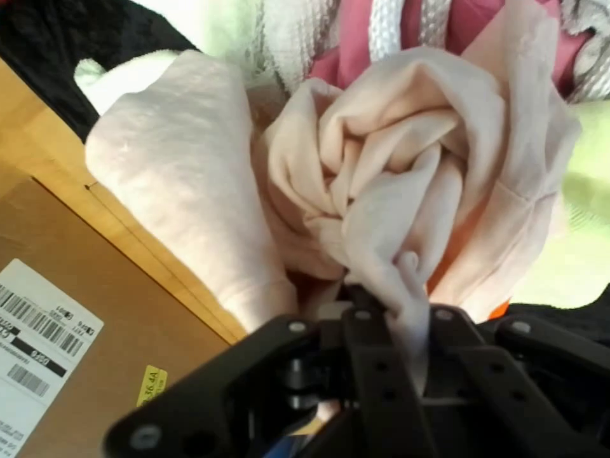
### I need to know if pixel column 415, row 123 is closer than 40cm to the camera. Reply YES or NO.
YES

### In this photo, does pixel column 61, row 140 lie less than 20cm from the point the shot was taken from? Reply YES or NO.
NO

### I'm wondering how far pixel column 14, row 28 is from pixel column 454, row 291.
39.1cm

